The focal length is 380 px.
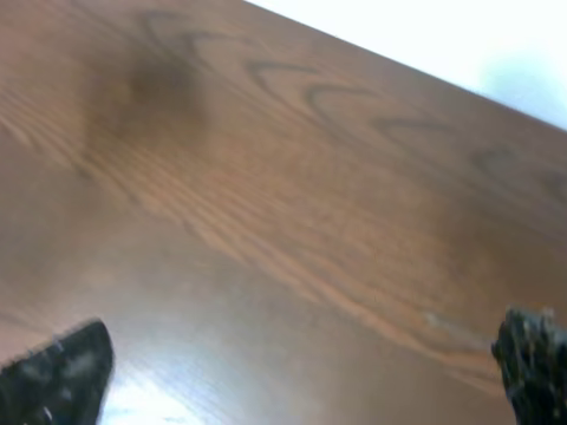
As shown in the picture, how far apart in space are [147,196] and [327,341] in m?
0.287

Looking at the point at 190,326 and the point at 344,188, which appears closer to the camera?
the point at 190,326

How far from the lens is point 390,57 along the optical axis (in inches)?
21.09

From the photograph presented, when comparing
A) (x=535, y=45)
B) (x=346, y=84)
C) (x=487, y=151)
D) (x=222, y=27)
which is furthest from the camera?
(x=222, y=27)

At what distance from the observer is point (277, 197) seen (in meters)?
0.485

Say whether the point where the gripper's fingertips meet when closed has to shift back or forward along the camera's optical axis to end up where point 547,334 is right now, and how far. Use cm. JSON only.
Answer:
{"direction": "back", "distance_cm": 2.0}

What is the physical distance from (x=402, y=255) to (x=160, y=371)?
0.309 m

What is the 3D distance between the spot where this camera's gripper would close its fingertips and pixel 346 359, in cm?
36.2

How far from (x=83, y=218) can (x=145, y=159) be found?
0.108 metres

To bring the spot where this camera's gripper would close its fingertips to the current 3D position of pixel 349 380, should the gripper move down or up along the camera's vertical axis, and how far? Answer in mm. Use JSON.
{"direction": "down", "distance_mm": 151}

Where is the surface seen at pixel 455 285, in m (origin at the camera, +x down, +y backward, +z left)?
(0.085, -0.442, -0.202)

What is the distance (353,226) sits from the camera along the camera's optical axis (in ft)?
1.540

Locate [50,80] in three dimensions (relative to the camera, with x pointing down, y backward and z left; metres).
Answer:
(-0.189, -0.555, 0.335)

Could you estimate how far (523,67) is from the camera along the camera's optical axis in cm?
44.2

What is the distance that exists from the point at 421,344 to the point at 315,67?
0.385 meters

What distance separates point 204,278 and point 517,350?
0.408 m

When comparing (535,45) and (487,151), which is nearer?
(535,45)

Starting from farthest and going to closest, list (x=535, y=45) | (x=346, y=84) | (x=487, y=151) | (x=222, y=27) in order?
1. (x=222, y=27)
2. (x=346, y=84)
3. (x=487, y=151)
4. (x=535, y=45)

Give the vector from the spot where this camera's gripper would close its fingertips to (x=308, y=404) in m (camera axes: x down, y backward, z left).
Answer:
(0.174, -0.320, -0.025)

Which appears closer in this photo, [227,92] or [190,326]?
[190,326]

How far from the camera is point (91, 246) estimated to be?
480 mm

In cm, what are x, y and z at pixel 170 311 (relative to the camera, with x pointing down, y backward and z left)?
(11.5, -45.2, 13.2)

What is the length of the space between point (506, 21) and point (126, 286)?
52.4 centimetres

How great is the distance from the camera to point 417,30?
474 millimetres

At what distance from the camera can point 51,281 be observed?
1.544 feet

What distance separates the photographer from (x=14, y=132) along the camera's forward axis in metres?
0.533

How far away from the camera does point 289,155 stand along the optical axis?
50.1cm
